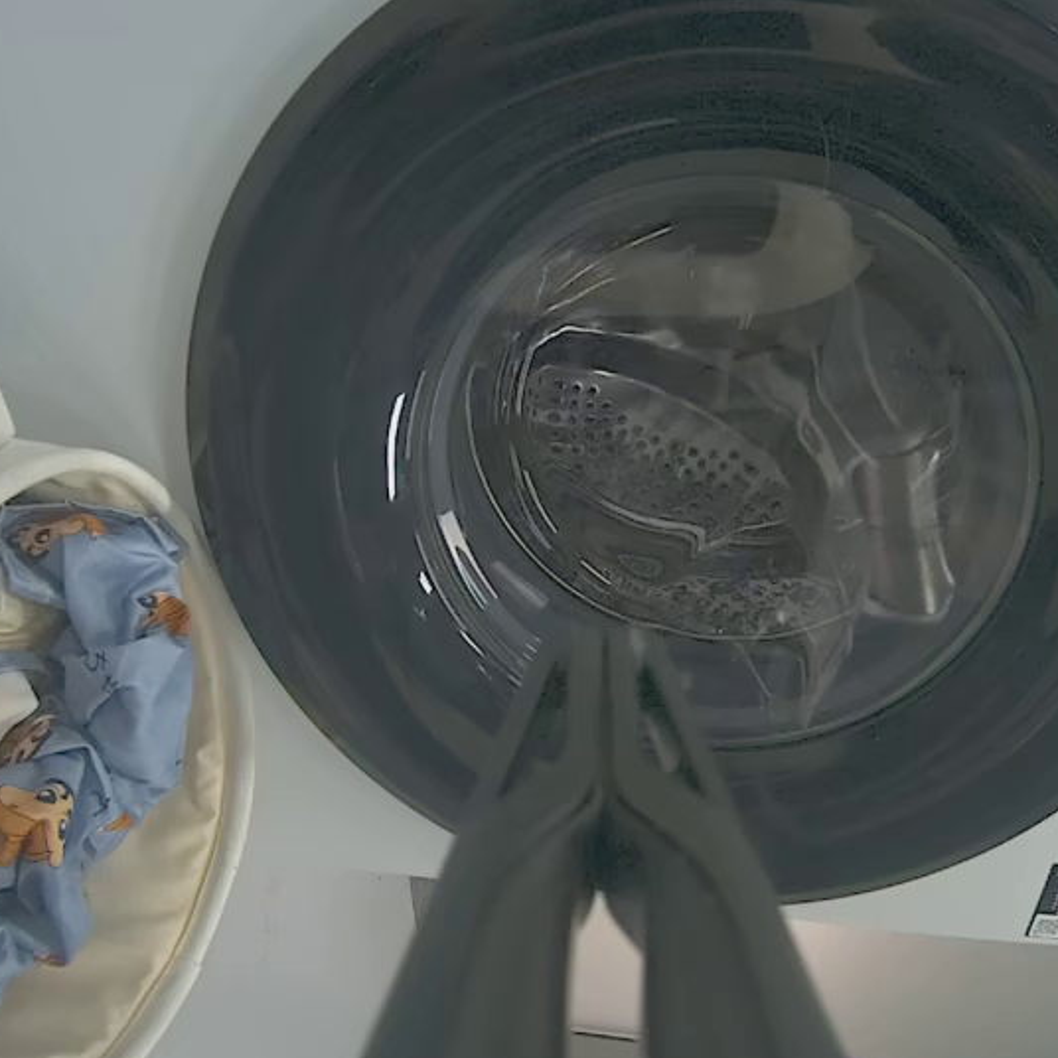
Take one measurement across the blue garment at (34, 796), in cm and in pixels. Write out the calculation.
Physical size ≈ 21.1 cm
Edges: (22, 970), (55, 501)
Apparent size = √((55 − 22)² + (970 − 501)²) = 470 px
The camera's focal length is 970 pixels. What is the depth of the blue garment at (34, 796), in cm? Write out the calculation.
Depth = focal length × physical size / apparent size = 970 × 21.1 / 470 = 43.5 cm
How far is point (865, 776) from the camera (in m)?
0.53
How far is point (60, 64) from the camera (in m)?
0.40
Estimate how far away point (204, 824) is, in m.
0.56
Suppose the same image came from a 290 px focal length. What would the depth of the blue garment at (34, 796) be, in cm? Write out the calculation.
Depth = focal length × physical size / apparent size = 290 × 21.1 / 470 = 13.0 cm
